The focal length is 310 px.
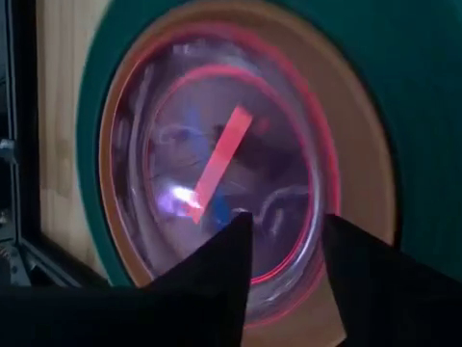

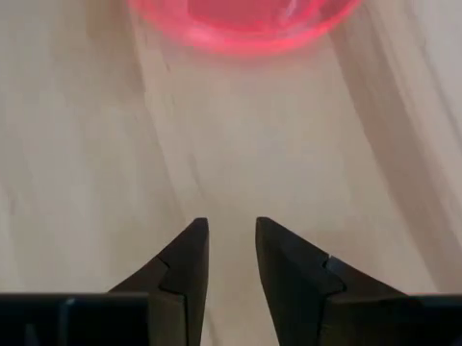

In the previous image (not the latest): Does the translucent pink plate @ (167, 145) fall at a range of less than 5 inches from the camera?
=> no
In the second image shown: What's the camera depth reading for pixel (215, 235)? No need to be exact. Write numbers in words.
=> seven inches
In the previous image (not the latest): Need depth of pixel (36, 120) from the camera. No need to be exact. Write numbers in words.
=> fourteen inches
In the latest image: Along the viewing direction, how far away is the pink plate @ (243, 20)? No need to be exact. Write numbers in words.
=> seven inches
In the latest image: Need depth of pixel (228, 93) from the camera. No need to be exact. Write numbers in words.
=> seven inches
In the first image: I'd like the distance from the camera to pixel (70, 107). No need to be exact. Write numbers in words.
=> twelve inches
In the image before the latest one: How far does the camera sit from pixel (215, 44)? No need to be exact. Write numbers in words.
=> six inches
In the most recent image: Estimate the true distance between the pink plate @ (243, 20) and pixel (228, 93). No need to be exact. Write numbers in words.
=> two inches
